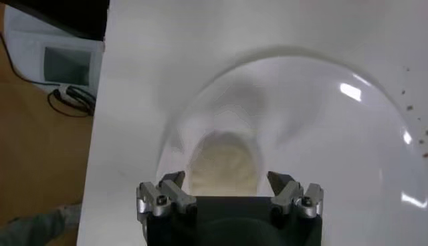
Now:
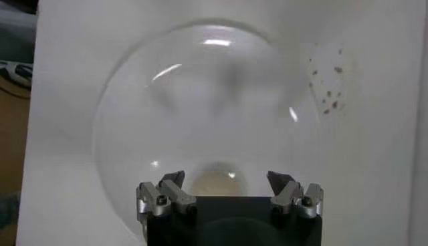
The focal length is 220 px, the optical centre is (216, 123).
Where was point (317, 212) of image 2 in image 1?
on the gripper
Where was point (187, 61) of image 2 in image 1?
[260, 97]
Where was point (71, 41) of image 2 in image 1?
[134, 74]
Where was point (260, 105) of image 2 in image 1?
[343, 147]
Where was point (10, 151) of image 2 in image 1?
[56, 166]
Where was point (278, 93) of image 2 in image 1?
[366, 133]
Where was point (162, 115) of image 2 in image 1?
[229, 157]
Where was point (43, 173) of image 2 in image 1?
[101, 217]
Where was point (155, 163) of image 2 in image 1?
hidden
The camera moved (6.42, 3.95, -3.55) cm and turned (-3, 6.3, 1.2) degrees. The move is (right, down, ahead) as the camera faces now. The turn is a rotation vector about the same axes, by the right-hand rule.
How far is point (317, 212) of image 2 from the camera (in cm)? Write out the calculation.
Same point in image 1: it moves with the camera, so can't triangulate
Depth ≈ 15.2 cm
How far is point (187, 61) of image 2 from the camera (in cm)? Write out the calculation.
Same point in image 1: (260, 97)
Lens distortion: small
Without the rotation = (260, 97) rotated by (3, -6.3, -1.2) degrees = (235, 85)
Shift in x = 235 - 187 = 48 px
Pixels from centre = 235 - 216 = 19 px
Depth = (focal length * move right - pixels from centre * move ahead) / shift = (220 * 6.42 - 19 * (-3.55)) / 48 = (1412.4 - (-67.45)) / 48 = 1479.85 / 48 = 30.8 cm
